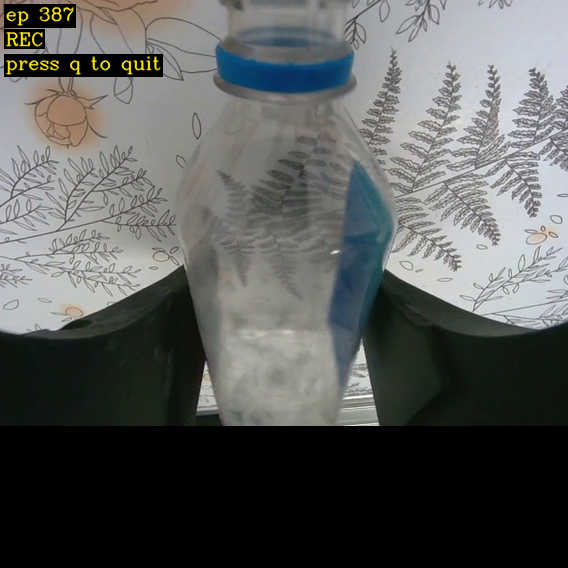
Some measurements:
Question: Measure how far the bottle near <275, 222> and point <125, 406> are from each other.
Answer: Around 1.8 in, point to point.

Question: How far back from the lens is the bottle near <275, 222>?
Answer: The camera is 3.1 in from the bottle near <275, 222>.

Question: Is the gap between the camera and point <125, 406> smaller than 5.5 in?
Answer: Yep.

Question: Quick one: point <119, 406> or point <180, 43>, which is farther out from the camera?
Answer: I'd go with point <180, 43>.

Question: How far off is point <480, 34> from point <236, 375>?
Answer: It comes to 4.6 in.

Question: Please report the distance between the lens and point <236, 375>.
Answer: Its depth is about 3.8 in.

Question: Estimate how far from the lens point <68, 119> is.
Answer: 4.4 in, roughly.

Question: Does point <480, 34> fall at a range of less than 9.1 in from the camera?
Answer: Yep.

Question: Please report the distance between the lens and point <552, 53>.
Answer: 4.0 in from the camera.

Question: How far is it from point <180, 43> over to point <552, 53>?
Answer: Around 4.3 in.

